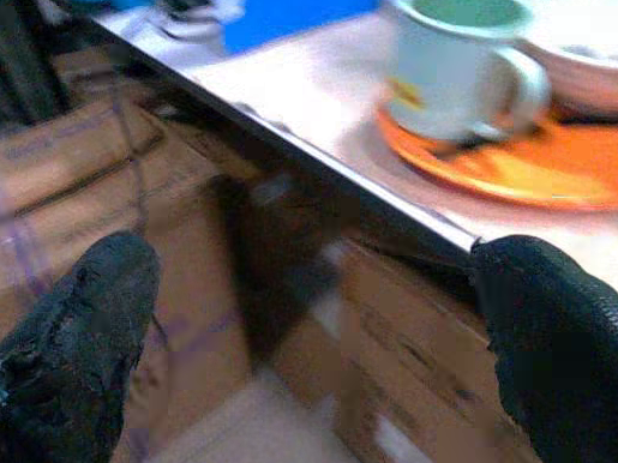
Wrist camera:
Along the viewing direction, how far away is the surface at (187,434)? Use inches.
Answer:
~36.2 in.
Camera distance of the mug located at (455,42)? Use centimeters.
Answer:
~27.7 cm.
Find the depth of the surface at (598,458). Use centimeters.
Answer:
~7.0 cm.
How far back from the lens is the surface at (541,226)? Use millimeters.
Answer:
~291 mm.
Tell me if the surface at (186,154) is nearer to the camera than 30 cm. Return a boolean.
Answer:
False
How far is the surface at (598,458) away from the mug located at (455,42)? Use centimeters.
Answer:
~25.3 cm.
